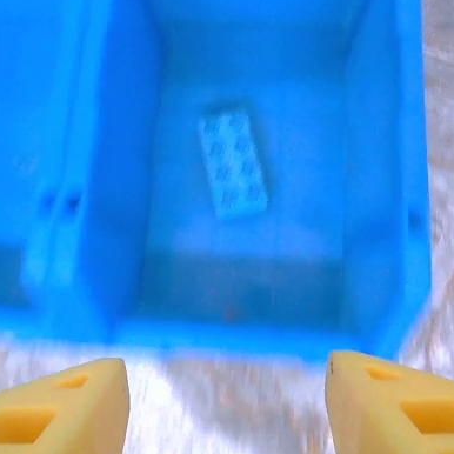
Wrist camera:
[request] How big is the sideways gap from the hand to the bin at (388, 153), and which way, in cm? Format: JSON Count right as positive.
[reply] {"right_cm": 7.5}
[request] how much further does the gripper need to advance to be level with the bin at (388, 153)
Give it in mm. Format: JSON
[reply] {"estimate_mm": 127}
